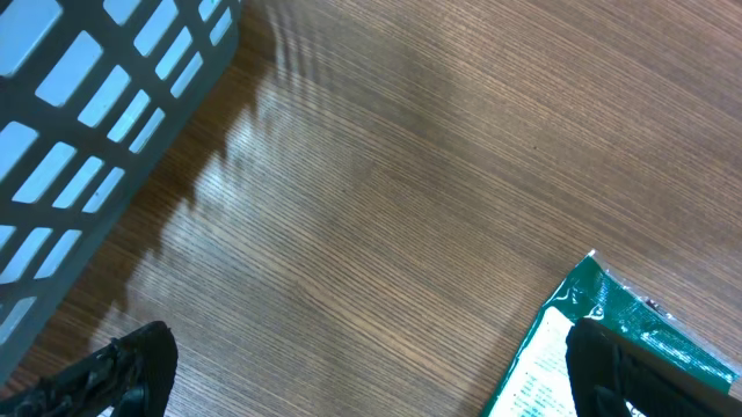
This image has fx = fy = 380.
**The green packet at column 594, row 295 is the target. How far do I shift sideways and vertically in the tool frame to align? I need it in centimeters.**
You'd move 14.8 cm right and 8.9 cm down.

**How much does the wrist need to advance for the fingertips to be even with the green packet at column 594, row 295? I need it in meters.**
0.128 m along the approach axis.

